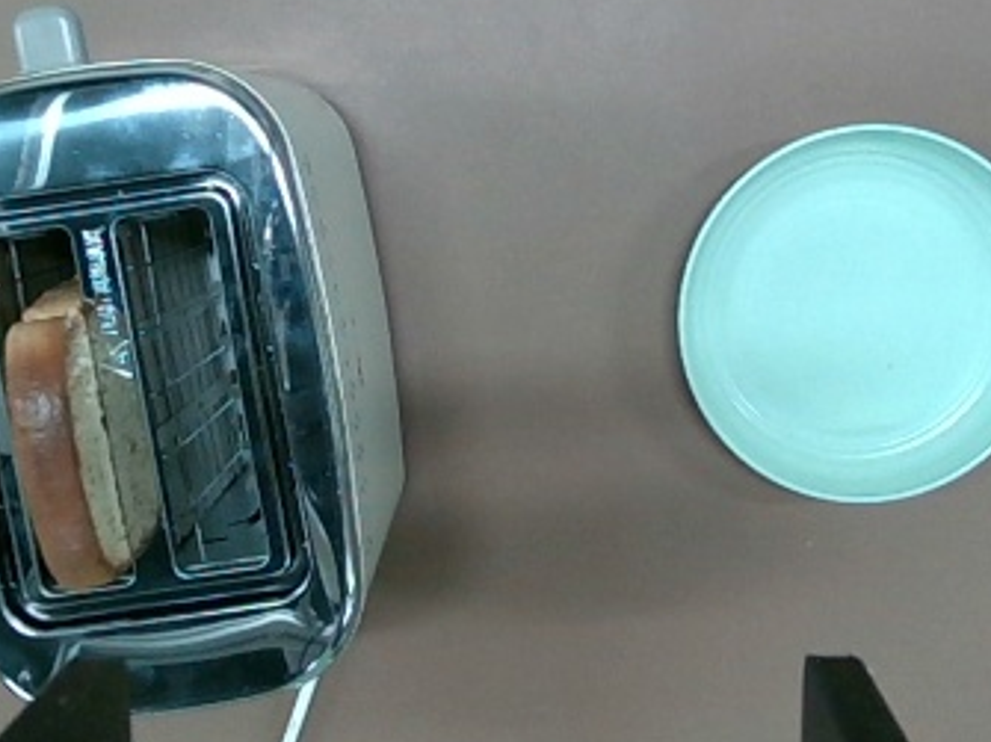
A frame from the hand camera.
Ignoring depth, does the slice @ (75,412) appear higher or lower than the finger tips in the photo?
higher
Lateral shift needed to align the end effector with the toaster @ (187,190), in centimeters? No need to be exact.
12 cm to the left
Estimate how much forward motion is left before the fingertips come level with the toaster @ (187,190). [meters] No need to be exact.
0.26 m
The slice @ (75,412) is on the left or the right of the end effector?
left
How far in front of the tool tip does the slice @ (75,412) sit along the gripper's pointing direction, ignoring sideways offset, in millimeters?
227 mm
